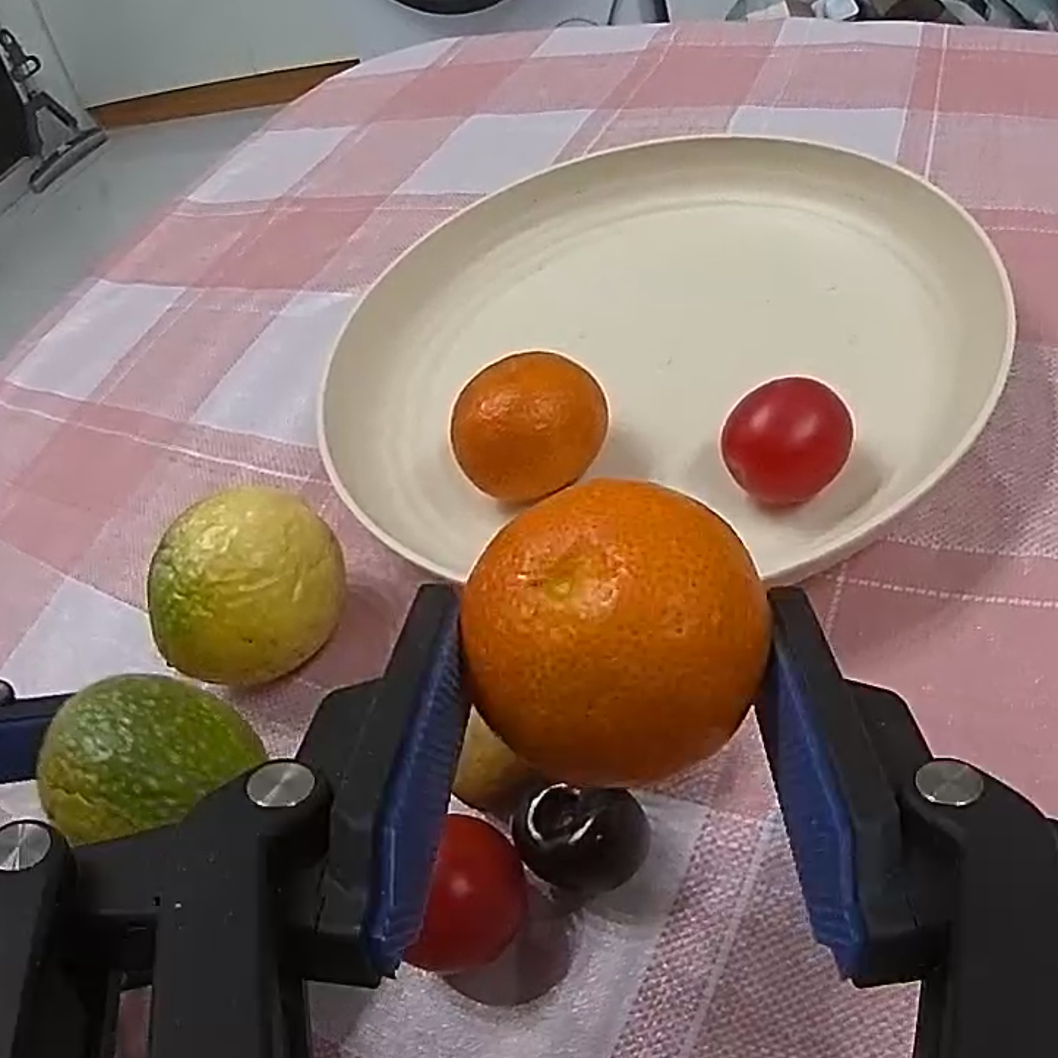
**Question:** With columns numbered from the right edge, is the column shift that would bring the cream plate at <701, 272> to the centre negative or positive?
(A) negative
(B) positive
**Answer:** B

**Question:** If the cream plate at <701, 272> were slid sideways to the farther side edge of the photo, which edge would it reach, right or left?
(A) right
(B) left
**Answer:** B

